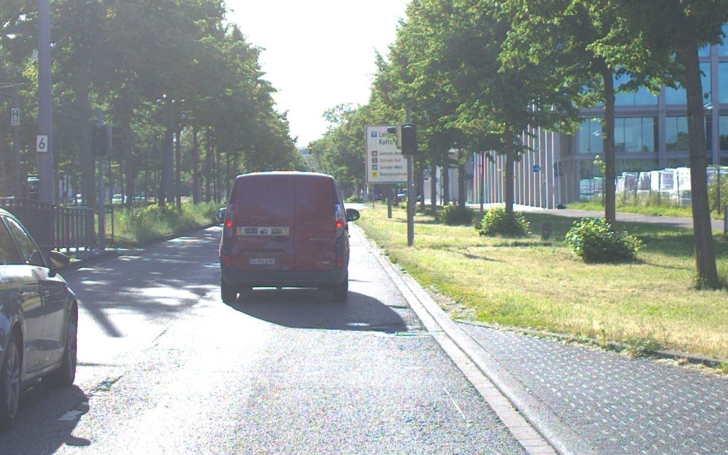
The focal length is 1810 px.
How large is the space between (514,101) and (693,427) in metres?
43.7

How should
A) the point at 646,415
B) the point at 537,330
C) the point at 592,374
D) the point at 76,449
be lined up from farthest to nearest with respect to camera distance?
the point at 537,330 → the point at 592,374 → the point at 646,415 → the point at 76,449

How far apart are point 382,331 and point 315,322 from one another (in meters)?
1.44

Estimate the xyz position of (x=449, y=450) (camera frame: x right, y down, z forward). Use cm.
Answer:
(52, 135, 1104)

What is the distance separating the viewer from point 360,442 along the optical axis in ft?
36.9

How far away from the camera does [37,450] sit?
10865mm

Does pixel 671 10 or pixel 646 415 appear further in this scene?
pixel 671 10

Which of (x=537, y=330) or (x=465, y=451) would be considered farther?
(x=537, y=330)

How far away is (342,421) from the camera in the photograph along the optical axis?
1224cm

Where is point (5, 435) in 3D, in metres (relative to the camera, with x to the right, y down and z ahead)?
(-2.10, 1.21, 10.60)

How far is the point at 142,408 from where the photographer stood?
42.5ft

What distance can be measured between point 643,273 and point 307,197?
11.5 m

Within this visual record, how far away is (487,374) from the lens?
51.8 ft

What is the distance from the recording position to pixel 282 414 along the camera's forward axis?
12.9m

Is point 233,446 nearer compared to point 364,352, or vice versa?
point 233,446

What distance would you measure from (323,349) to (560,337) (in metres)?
2.40

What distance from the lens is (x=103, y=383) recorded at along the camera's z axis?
576 inches

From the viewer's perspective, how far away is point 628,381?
14.3 metres

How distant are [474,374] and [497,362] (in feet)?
2.33

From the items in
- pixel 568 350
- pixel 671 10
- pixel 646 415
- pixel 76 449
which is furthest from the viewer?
pixel 671 10

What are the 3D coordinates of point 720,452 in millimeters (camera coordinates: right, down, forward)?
(2027, 1266, 10324)

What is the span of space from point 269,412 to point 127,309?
1126 centimetres

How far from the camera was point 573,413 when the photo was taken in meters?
12.3
